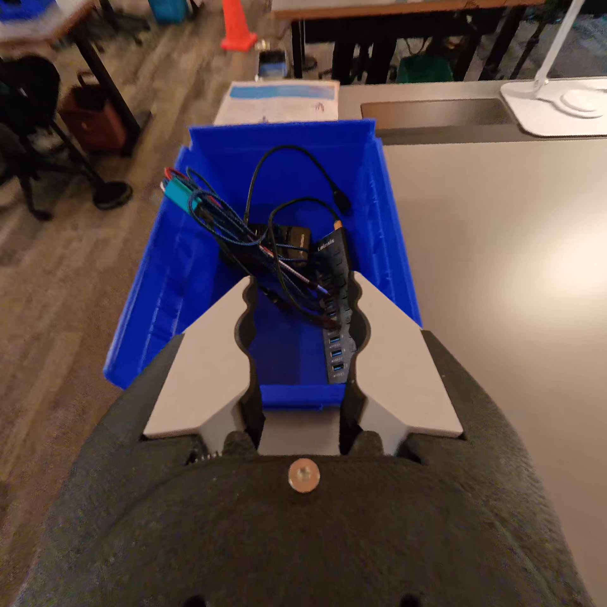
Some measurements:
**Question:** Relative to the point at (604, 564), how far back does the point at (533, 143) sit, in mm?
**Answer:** In this image, the point at (533, 143) is behind the point at (604, 564) by roughly 218 millimeters.

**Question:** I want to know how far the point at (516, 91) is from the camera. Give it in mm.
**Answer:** As far as I can tell, the point at (516, 91) is 470 millimeters from the camera.

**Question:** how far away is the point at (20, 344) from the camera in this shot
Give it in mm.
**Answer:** The point at (20, 344) is at a depth of 1238 millimeters.

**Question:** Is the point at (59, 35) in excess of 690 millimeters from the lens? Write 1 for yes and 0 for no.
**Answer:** 1

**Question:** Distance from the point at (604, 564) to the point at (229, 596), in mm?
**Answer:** The direct distance between the point at (229, 596) and the point at (604, 564) works out to 324 millimeters.

